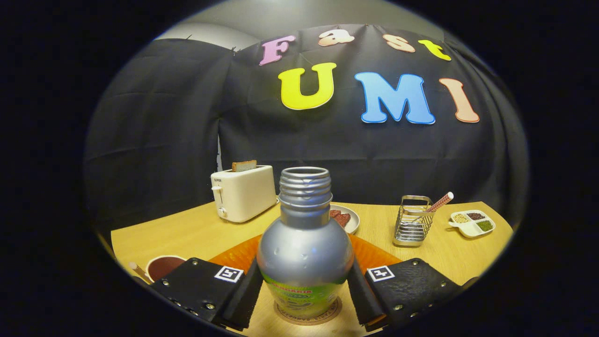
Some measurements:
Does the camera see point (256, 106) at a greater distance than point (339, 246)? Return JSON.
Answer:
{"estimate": true}
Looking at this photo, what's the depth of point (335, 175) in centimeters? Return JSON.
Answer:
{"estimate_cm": 61.8}
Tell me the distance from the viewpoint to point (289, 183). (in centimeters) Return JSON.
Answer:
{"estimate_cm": 8.3}
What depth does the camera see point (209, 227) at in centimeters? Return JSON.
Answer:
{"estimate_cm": 34.0}
